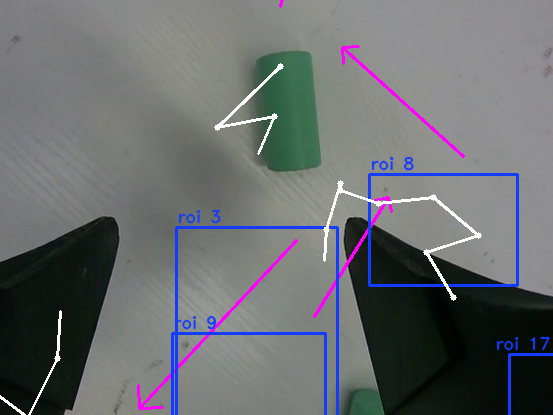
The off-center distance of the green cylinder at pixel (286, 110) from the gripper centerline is 1.1 in to the right.
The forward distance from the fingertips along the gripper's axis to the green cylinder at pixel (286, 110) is 2.9 in.
